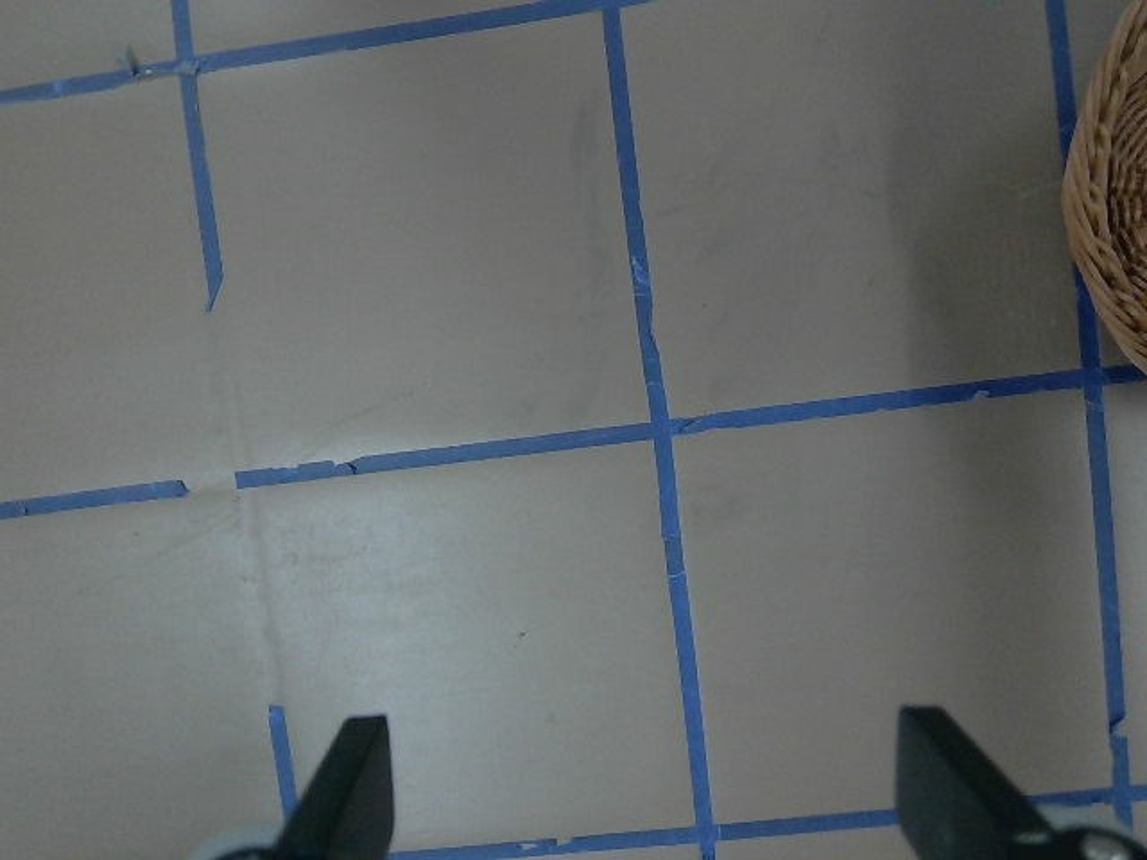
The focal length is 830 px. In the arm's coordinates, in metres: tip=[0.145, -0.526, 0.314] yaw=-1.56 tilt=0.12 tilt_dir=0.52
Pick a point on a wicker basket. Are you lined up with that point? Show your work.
Wicker basket: at (1104, 183)
Going straight down, the gripper lands at: (634, 528)
Gap right in the image ≈ 0.220 m
Gap up in the image ≈ 0.166 m
Image right, in the arm's axes = (cos(yaw), sin(yaw)) = (cos(-1.56), sin(-1.56)) = (0.011, -1.000)
Image up, in the arm's axes = (-sin(yaw), cos(yaw)) = (1.000, 0.011)
Move = gap right × image right + gap up × image up = 0.220 × (0.011, -1.000) + 0.166 × (1.000, 0.011) = (0.168, -0.218) m
Goal = tip + move = (0.145, -0.526) + (0.168, -0.218) = (0.313, -0.744) m
Length of the move = √(0.168² + (-0.218)²) = 0.275 m
Lined up (within 0.02 m)? 0.275 ≥ 0.02, so no
